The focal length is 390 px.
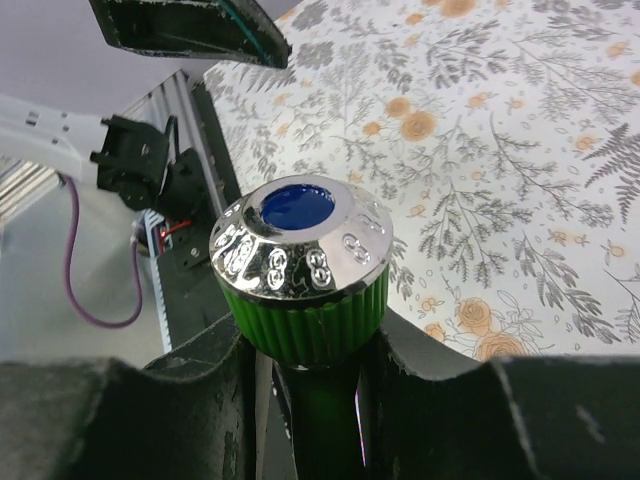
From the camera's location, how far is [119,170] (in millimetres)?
416

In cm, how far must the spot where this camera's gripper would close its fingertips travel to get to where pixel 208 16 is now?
12.7

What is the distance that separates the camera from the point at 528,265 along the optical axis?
1.115 ft

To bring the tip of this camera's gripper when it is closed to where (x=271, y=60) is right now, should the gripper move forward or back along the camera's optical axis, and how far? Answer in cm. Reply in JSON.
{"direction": "forward", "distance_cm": 2.6}

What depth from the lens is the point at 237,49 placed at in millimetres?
178

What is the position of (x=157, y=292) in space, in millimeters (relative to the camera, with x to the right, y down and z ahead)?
(-213, 68, 517)

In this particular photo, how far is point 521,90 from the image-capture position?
0.41m

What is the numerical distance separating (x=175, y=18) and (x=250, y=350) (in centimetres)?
15.8

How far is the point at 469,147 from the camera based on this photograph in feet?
1.34

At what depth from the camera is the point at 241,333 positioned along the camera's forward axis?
0.309 feet

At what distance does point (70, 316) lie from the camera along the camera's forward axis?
576 mm

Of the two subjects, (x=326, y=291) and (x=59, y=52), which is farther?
(x=59, y=52)

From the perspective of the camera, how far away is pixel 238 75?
62.9 centimetres

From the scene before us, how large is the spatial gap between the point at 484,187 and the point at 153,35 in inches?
12.48

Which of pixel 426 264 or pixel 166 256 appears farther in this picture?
pixel 166 256

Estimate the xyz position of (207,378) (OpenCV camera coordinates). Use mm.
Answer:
(-17, 22, 61)

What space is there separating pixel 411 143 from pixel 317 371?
0.39 meters

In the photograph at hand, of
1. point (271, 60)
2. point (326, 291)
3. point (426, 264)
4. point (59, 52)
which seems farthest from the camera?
point (59, 52)

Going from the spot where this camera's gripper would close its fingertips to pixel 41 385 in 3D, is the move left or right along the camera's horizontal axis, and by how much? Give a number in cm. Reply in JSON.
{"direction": "left", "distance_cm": 2.1}

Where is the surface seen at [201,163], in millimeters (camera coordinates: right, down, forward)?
(-173, -115, 578)

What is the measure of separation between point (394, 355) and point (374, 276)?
0.02 meters

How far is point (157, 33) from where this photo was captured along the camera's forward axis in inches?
7.18

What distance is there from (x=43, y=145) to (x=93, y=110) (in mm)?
384

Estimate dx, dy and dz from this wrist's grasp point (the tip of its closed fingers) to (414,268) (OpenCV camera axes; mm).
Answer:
(96, 9, 234)

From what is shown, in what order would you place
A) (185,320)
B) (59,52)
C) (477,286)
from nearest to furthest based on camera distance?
(477,286) → (185,320) → (59,52)
